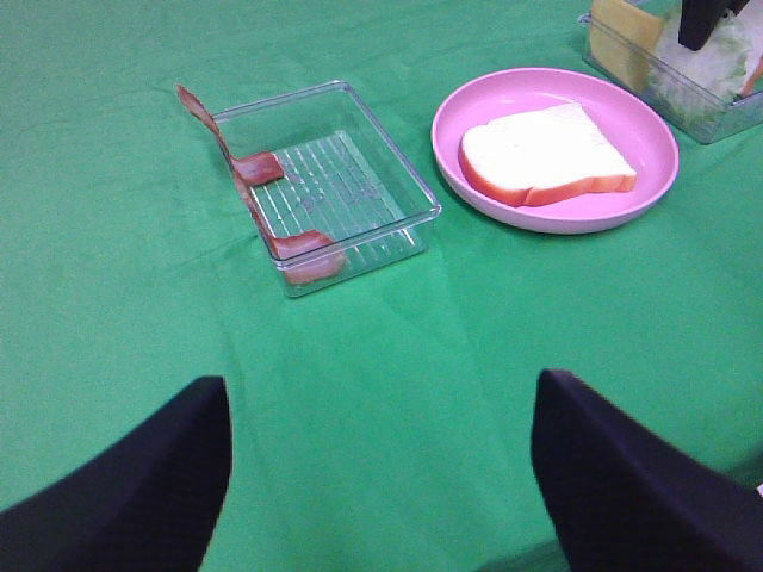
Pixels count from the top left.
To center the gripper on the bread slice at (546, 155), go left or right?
right

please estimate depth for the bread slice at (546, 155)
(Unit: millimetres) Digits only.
508

